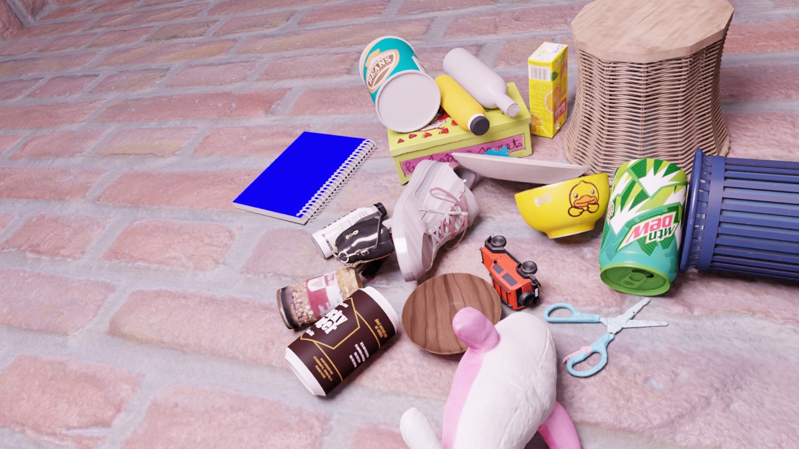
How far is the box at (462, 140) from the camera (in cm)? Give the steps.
Opposite edges: (393, 159), (530, 115)
Real size across the line of sight ≈ 23.3 cm
Size in pixels = sqrt((530 - 393)^2 + (159 - 115)^2) = 144 px
Focal length ≈ 570 px
Depth = focal length * real size / size in pixels = 570 * 23.3 / 144 = 92.2 cm
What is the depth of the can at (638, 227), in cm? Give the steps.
Opposite edges: (655, 158), (632, 294)
Real size across the line of sight ≈ 16.0 cm
Size in pixels = sqrt((655 - 632)^2 + (294 - 158)^2) = 138 px
Depth = focal length * real size / size in pixels = 570 * 16.0 / 138 = 66.1 cm
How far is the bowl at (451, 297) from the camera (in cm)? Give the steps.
Opposite edges: (401, 314), (501, 314)
Real size across the line of sight ≈ 11.9 cm
Size in pixels = 501 - 401 = 100 px
Depth = focal length * real size / size in pixels = 570 * 11.9 / 100 = 67.8 cm
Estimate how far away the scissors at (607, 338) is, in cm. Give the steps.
Opposite edges: (567, 371), (666, 322)
Real size across the line of sight ≈ 12.5 cm
Size in pixels = sqrt((666 - 567)^2 + (371 - 322)^2) = 110 px
Depth = focal length * real size / size in pixels = 570 * 12.5 / 110 = 64.8 cm
